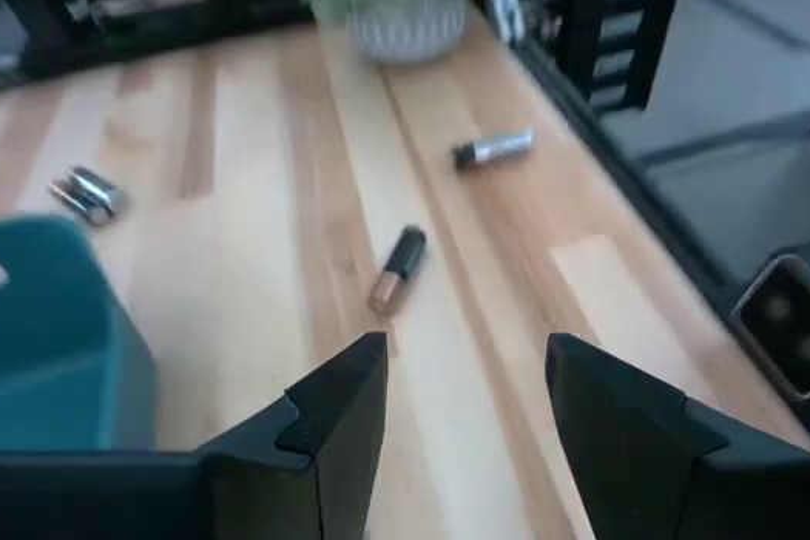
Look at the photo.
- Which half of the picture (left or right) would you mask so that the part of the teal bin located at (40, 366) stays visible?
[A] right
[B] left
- A
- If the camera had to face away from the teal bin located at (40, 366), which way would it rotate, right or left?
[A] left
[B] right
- B
